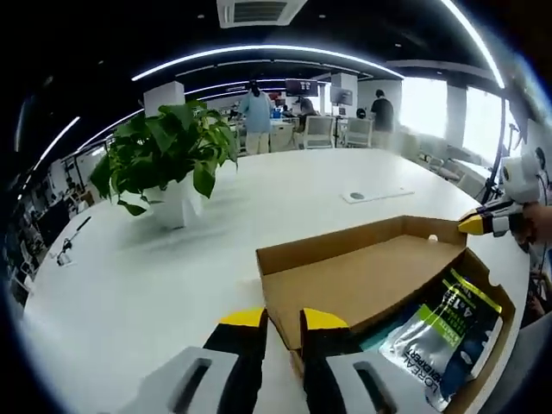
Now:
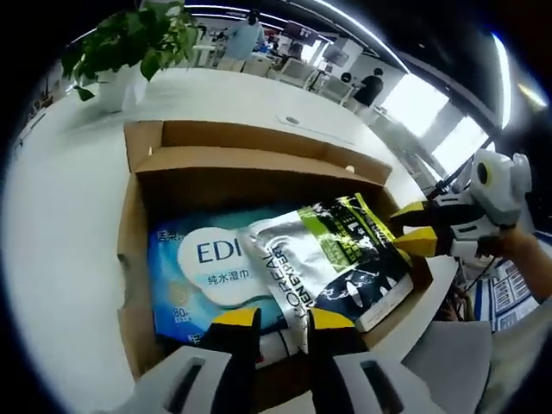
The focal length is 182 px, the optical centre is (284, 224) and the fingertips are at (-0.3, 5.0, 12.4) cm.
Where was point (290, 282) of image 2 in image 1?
[425, 371]
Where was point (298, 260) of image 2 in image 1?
[427, 352]
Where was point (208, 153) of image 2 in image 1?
[318, 275]
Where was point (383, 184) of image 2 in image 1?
[465, 245]
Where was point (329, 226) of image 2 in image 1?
[442, 314]
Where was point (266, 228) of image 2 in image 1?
[399, 338]
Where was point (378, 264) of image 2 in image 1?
[478, 325]
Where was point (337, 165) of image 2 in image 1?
[418, 236]
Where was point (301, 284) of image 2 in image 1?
[432, 369]
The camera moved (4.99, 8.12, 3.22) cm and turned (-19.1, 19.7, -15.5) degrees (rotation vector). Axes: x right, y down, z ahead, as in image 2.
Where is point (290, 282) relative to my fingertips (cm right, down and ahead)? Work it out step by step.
In image 1: (425, 371)
Lens distortion: too large to triangulate
Depth ≈ 13.7 cm
Right of the camera = (x - centre x) × depth / focal length = (290 - 284) × 13.7 / 182 = 0.5 cm
Down from the camera = (y - centre y) × depth / focal length = (282 - 224) × 13.7 / 182 = 4.4 cm
Offset = (right, down, depth) - fingertips = (0.5, 4.4, 13.7) - (-0.3, 5.0, 12.4) = (0.8, -0.6, 1.3) cm
Would the fingertips close on that exact spot? maybe
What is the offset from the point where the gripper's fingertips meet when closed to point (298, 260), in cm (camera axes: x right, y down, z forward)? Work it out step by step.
In image 1: (427, 352)
Lens distortion: too large to triangulate
Depth ≈ 15.1 cm
Right of the camera = (x - centre x) × depth / focal length = (298 - 284) × 15.1 / 182 = 1.2 cm
Down from the camera = (y - centre y) × depth / focal length = (260 - 224) × 15.1 / 182 = 3.0 cm
Offset = (right, down, depth) - fingertips = (1.2, 3.0, 15.1) - (-0.3, 5.0, 12.4) = (1.5, -2.0, 2.7) cm
Would the fingertips close on that exact spot? no
